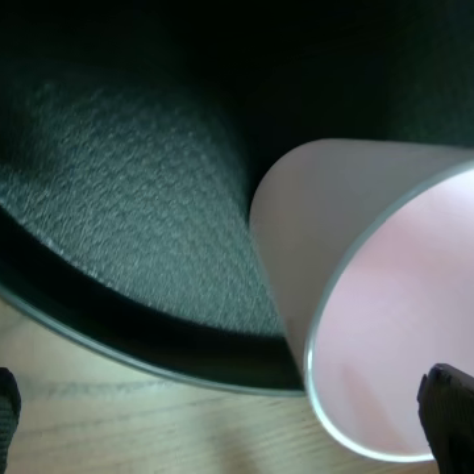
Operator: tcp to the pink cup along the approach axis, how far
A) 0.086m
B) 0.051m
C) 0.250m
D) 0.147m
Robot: B
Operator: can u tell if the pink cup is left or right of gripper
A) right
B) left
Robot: A
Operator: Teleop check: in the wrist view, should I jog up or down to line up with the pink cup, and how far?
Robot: up 0.009m
